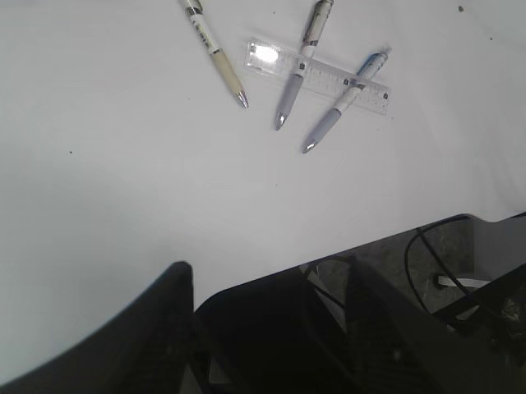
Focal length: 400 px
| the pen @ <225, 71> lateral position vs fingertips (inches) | left by 1.5 |
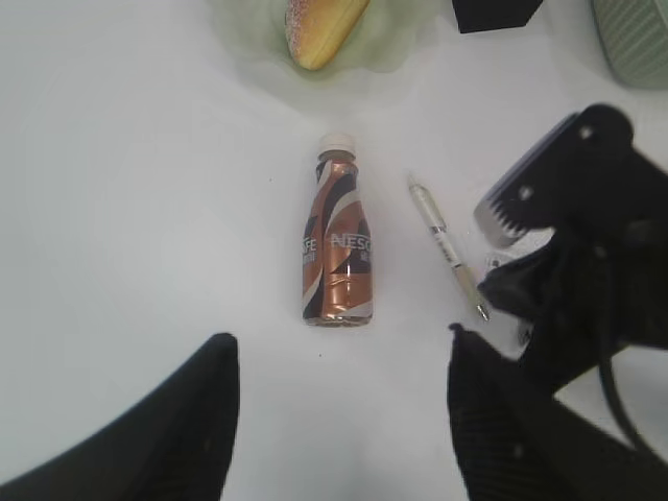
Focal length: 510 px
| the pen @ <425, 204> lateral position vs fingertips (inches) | right by 3.1 |
